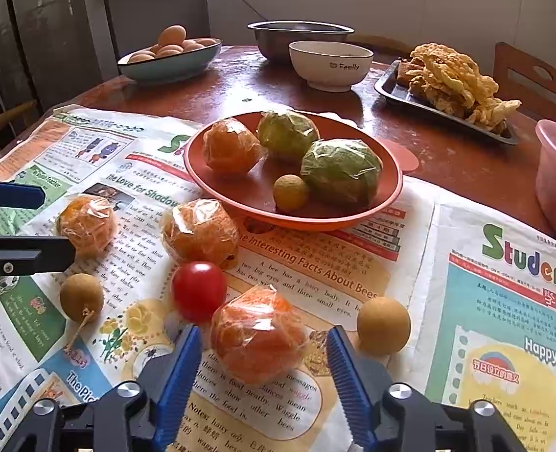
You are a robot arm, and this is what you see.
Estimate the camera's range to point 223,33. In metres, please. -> around 1.10m
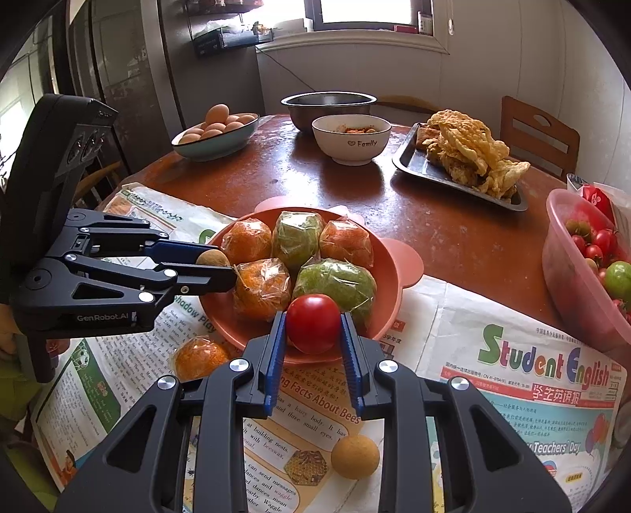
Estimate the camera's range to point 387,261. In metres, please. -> around 0.17m
